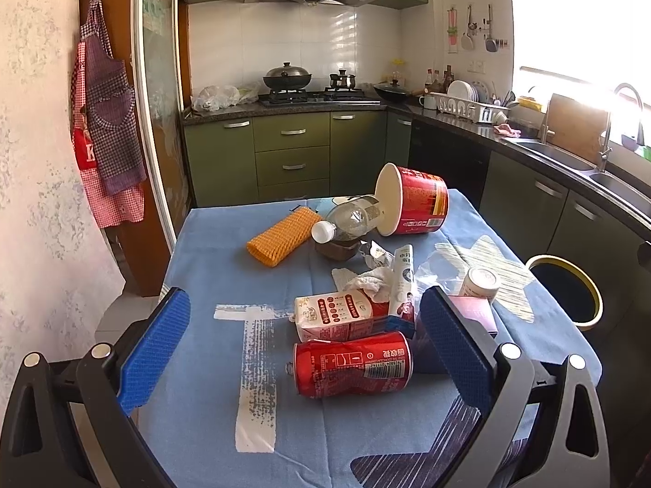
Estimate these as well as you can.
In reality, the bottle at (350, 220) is 0.063 m wide.
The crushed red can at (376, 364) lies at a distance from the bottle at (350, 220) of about 0.261 m.
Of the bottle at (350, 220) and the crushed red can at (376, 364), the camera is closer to the crushed red can.
